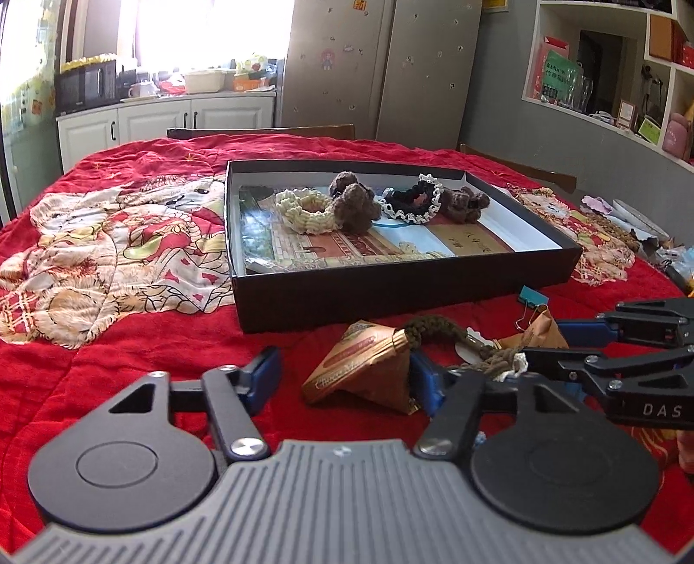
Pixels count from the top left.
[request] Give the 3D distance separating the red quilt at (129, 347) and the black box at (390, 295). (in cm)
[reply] 16.1 centimetres
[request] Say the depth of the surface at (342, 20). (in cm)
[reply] 106.1 centimetres
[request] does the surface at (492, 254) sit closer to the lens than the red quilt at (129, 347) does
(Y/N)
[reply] N
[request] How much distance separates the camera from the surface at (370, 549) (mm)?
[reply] 35 millimetres
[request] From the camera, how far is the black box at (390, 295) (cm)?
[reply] 19.7 centimetres
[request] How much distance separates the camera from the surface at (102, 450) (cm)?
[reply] 4.8 centimetres
